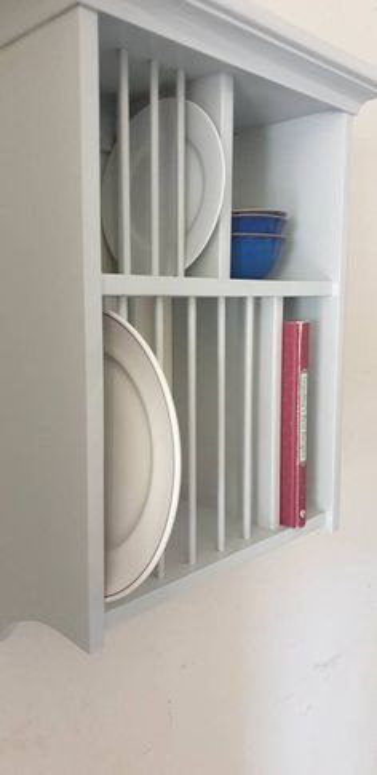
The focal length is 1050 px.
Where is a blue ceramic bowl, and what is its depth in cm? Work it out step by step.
Pixel: (254, 254)
Opposite edges: (230, 269), (283, 237)
Apparent size = sqrt((283 - 230)^2 + (269 - 237)^2) = 62 px
Real size ≈ 7.3 cm
Depth = focal length * real size / apparent size = 1050 * 7.3 / 62 = 123.6 cm
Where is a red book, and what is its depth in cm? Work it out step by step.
Pixel: (294, 424)
Opposite edges: (293, 526), (296, 320)
Apparent size = sqrt((296 - 293)^2 + (526 - 320)^2) = 206 px
Real size ≈ 24.8 cm
Depth = focal length * real size / apparent size = 1050 * 24.8 / 206 = 126.4 cm
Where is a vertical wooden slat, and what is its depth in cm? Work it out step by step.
Pixel: (158, 357)
Opposite edges: (158, 296), (162, 577)
Apparent size = sqrt((162 - 158)^2 + (577 - 296)^2) = 281 px
Real size ≈ 29.0 cm
Depth = focal length * real size / apparent size = 1050 * 29.0 / 281 = 108.4 cm
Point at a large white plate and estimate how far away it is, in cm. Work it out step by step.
Pixel: (136, 459)
Opposite edges: (133, 328), (136, 584)
Apparent size = sqrt((136 - 133)^2 + (584 - 328)^2) = 256 px
Real size ≈ 25.8 cm
Depth = focal length * real size / apparent size = 1050 * 25.8 / 256 = 105.8 cm
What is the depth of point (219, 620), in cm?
151.3
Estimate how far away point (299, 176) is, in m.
1.324
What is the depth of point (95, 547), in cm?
100.6
